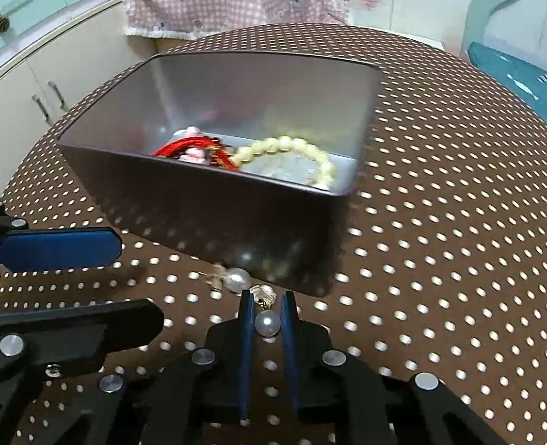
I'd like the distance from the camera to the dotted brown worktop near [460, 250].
Roughly 0.139 metres.
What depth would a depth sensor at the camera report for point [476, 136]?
Roughly 0.195 metres from the viewpoint.
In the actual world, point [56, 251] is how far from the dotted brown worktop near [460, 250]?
That's roughly 0.196 metres.
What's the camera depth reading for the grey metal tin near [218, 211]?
0.106 metres or so.
